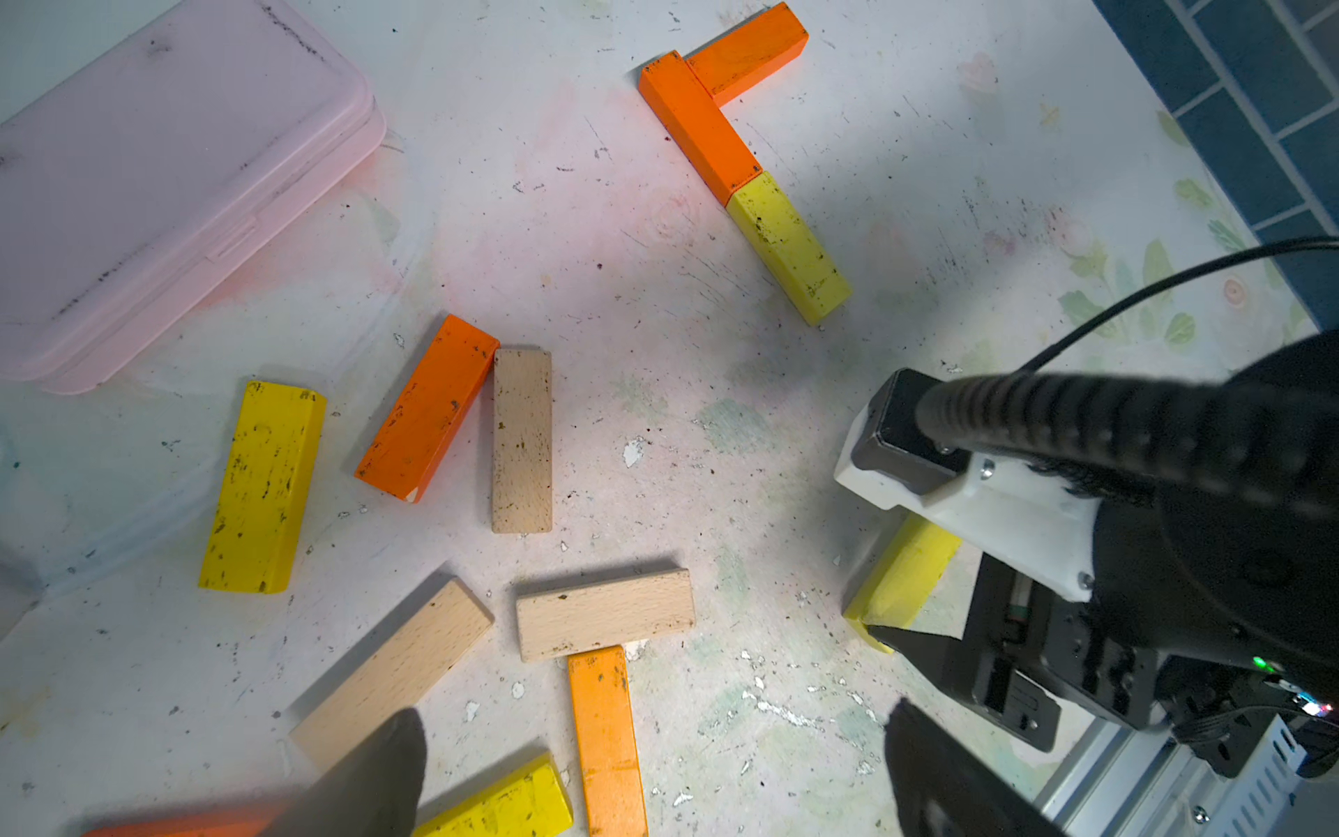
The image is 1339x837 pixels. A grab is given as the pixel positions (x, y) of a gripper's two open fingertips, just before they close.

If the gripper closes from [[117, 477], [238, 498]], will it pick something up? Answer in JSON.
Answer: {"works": false, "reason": "finger_hits_object"}

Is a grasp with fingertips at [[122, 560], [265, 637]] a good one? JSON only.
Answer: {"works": false, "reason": "slips"}

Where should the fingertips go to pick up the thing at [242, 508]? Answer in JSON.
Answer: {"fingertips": [[211, 479], [332, 494]]}

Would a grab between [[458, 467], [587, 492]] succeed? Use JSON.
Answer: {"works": true}

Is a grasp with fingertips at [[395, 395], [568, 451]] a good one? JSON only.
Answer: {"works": true}

